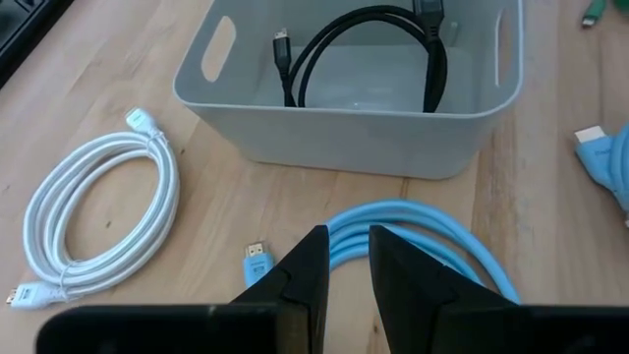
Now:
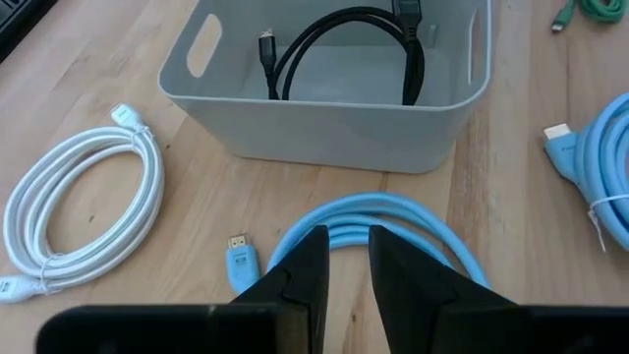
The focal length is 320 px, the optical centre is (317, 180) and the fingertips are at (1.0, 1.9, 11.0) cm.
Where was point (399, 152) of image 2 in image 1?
[421, 159]
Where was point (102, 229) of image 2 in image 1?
[120, 236]
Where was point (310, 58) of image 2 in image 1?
[326, 58]
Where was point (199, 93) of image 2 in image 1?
[213, 100]
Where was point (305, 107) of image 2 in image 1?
[321, 115]
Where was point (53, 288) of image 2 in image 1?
[73, 295]
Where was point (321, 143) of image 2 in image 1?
[340, 149]
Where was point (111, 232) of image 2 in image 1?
[128, 239]
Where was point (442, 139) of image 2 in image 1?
[466, 145]
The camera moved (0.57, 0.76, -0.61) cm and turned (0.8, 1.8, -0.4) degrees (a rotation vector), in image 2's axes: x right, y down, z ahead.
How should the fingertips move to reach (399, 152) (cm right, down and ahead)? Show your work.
Match in image 1: (421, 159)
Lens distortion: small
Without the rotation = (421, 159) rotated by (-0.8, -1.8, 0.4) degrees = (410, 164)
Parallax in y = 164 - 152 = 12 px
Pixels from centre = 164 - 180 = -16 px
Depth = (focal length · move down - pixels from centre · move ahead) / parallax = (320 · 0.76 - (-16) · (-0.61)) / 12 = (243.2 - 9.76) / 12 = 233.44 / 12 = 19.5 cm
Right of the camera = (x - centre x) · depth / focal length = (399 - 317) · 19.5 / 320 = 5.0 cm
Down from the camera = (y - centre y) · depth / focal length = (152 - 180) · 19.5 / 320 = -1.7 cm
Offset = (right, down, depth) - fingertips = (5.0, -1.7, 19.5) - (1.0, 1.9, 11.0) = (4.0, -3.6, 8.5) cm
Would the fingertips close on that exact spot? no
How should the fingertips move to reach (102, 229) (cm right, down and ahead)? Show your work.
Match in image 1: (120, 236)
Lens distortion: small
Without the rotation = (120, 236) rotated by (-0.8, -1.8, 0.4) degrees = (105, 240)
Parallax in y = 240 - 229 = 11 px
Pixels from centre = 240 - 180 = 60 px
Depth = (focal length · move down - pixels from centre · move ahead) / parallax = (320 · 0.76 - 60 · (-0.61)) / 11 = (243.2 - (-36.6)) / 11 = 279.8 / 11 = 25.4 cm
Right of the camera ≈ -17.2 cm
Down from the camera ≈ 4.0 cm
Offset = (right, down, depth) - fingertips = (-17.2, 4.0, 25.4) - (1.0, 1.9, 11.0) = (-18.2, 2.1, 14.4) cm
Would the fingertips close on that exact spot? no
